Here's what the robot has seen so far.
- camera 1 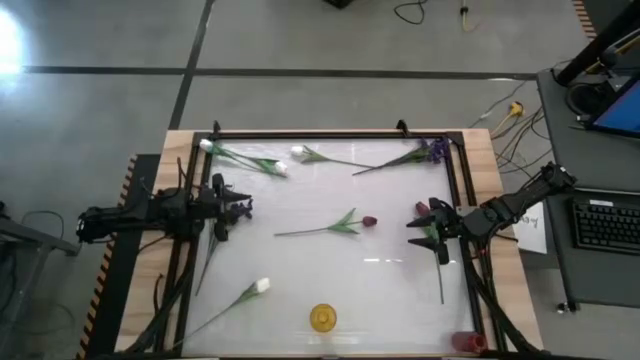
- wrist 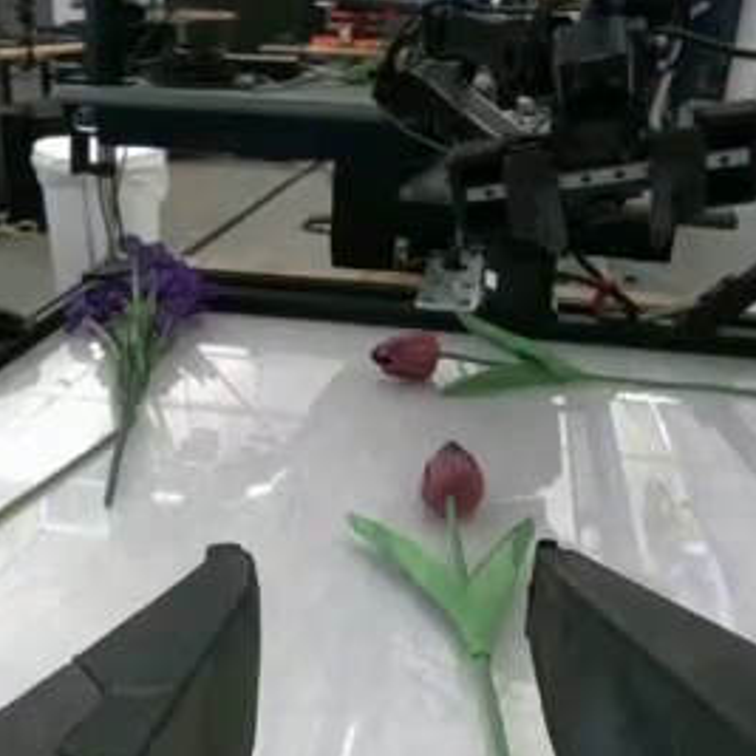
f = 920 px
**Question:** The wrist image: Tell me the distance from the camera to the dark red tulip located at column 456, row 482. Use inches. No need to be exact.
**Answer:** About 19 in.

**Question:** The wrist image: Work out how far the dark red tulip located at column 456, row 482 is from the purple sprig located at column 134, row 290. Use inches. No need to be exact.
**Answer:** approx 14 in

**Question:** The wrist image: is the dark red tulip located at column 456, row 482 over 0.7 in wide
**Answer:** yes

